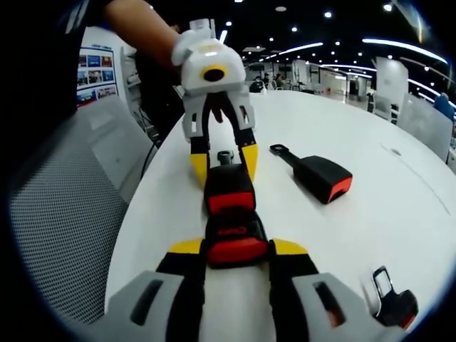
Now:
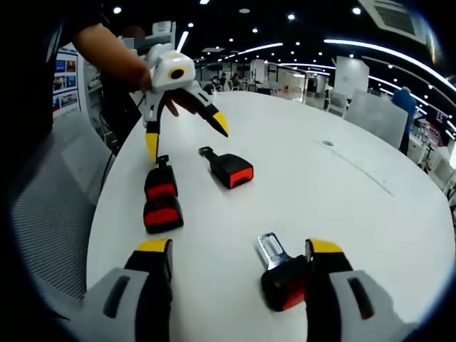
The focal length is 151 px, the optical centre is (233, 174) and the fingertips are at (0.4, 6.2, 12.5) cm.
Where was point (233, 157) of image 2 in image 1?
[326, 161]
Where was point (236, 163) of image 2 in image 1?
[335, 171]
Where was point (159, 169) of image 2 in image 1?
[223, 168]
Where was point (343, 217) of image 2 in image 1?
out of view
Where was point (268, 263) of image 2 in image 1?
[376, 304]
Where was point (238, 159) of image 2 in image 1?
[334, 166]
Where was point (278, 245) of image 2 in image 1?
[388, 282]
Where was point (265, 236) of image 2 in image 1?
[378, 271]
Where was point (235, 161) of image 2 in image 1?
[332, 168]
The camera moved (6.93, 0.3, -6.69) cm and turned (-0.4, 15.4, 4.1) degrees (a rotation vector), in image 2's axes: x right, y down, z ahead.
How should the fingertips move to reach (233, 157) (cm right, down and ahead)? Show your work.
In image 1: (326, 161)
Lens distortion: too large to triangulate
Depth ≈ 26.0 cm
Right of the camera = (x - centre x) · depth / focal length = (233 - 233) · 26.0 / 151 = 0.0 cm
Down from the camera = (y - centre y) · depth / focal length = (157 - 174) · 26.0 / 151 = -2.9 cm
From the fingertips = (right, down, depth) - fingertips = (0.0, -2.9, 26.0) - (0.4, 6.2, 12.5) = (-0.4, -9.1, 13.5) cm
Would closing now pinch that exact spot? no
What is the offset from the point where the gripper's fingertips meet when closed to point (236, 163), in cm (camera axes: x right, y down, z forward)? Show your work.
In image 1: (335, 171)
Lens distortion: too large to triangulate
Depth ≈ 24.1 cm
Right of the camera = (x - centre x) · depth / focal length = (236 - 233) · 24.1 / 151 = 0.5 cm
Down from the camera = (y - centre y) · depth / focal length = (163 - 174) · 24.1 / 151 = -1.8 cm
From the fingertips = (right, down, depth) - fingertips = (0.5, -1.8, 24.1) - (0.4, 6.2, 12.5) = (0.1, -8.0, 11.6) cm
Would closing now pinch that exact spot? no
